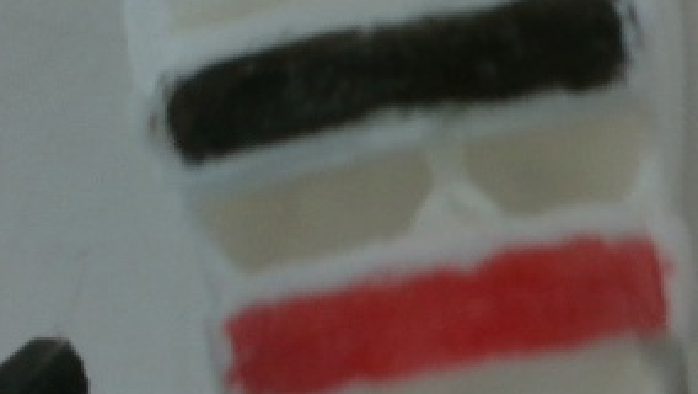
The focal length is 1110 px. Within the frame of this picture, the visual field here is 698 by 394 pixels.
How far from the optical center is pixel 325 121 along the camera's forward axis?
90 millimetres

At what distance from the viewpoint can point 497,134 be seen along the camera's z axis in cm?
9.0

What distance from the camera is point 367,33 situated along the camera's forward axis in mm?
89

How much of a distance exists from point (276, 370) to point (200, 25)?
30 mm

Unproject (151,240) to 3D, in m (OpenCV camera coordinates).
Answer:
(-0.023, 0.005, 0.131)

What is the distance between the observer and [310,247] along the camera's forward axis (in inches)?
3.70

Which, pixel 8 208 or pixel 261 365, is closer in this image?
pixel 261 365

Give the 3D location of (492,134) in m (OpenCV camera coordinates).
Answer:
(0.012, -0.005, 0.090)

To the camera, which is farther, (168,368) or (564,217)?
(168,368)

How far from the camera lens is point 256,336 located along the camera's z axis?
95 mm

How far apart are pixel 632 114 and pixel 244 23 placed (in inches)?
1.32

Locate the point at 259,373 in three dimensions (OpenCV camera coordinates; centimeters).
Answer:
(-0.8, 1.5, 9.6)

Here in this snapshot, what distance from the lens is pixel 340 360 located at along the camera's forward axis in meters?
0.092

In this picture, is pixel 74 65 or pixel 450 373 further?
pixel 74 65

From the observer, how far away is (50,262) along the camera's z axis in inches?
5.20

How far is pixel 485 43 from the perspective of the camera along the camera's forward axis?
0.088m

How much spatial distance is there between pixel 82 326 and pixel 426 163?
0.206 ft

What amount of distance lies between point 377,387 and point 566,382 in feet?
0.050

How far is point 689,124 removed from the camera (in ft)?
0.407

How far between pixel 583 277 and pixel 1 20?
6.8 centimetres
